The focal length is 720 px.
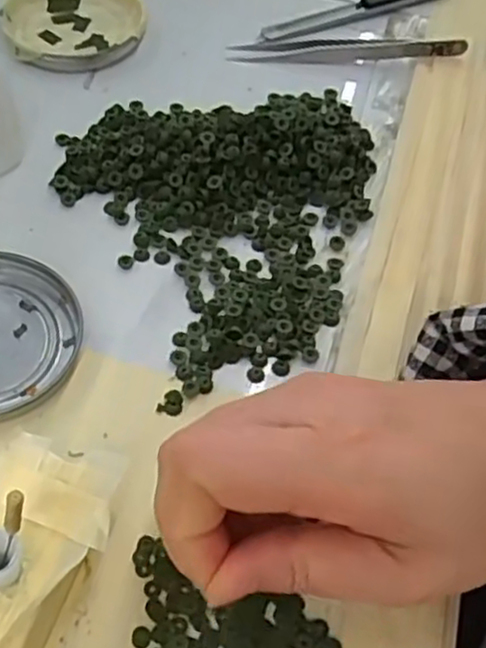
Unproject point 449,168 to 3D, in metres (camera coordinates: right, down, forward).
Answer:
(0.097, -0.073, 0.366)

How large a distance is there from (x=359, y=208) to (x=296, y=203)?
2.9 cm

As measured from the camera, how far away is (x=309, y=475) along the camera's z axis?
0.602 ft

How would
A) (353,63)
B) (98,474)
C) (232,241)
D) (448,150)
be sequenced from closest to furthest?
(98,474)
(232,241)
(448,150)
(353,63)

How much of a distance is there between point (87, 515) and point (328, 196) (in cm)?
20.1

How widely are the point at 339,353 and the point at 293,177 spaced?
0.096 metres

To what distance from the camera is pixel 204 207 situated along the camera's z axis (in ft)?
1.101

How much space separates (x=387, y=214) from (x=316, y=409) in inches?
6.90

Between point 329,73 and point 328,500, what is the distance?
304 mm

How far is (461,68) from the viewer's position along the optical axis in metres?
0.417

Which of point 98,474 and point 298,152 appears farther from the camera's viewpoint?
point 298,152

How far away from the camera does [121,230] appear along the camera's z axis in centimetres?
32.6

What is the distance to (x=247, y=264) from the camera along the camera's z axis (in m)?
0.324

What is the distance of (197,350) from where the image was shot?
0.953 ft

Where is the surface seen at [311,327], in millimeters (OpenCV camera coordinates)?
(27, 2, 306)

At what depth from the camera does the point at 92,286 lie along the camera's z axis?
12.03 inches

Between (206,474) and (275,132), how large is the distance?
0.217m

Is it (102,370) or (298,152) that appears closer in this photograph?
(102,370)

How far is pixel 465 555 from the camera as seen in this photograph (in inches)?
7.89

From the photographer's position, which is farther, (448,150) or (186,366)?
(448,150)

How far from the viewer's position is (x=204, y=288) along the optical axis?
31.1cm

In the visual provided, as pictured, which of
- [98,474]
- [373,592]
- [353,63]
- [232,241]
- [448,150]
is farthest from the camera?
[353,63]

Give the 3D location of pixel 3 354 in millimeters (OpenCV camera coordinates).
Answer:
(-97, 13, 278)
